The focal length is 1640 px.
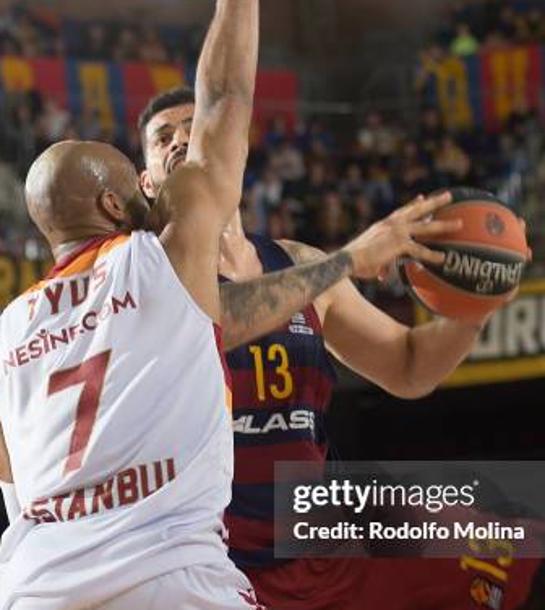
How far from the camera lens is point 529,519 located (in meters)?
5.20

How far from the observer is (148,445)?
378 centimetres

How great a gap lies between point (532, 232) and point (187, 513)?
48.7ft

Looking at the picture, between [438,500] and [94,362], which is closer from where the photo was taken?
[94,362]

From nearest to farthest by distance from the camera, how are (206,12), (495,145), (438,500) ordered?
(438,500) < (495,145) < (206,12)

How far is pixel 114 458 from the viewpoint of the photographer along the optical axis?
377cm

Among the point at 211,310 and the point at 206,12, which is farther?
the point at 206,12

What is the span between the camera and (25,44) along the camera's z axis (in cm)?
2157

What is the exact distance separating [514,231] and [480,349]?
458 inches

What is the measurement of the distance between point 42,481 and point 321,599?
1.43 metres

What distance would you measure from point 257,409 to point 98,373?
4.26 ft

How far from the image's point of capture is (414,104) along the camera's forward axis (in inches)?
845

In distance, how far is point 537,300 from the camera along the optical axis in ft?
53.2

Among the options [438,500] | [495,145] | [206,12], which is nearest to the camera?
[438,500]

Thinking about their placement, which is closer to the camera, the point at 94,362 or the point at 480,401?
the point at 94,362

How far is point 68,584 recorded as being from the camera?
369 cm

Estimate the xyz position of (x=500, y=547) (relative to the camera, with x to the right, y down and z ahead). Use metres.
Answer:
(0.71, 0.75, 5.10)

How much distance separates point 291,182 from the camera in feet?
59.7

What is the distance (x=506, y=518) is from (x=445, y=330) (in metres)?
0.63

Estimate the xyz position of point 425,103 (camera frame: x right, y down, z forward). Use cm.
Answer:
(196, -258, 2111)

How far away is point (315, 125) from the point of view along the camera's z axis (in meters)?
20.7

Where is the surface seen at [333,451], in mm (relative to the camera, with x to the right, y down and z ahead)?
(208, 502, 5609)

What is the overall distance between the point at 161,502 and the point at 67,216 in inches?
32.5
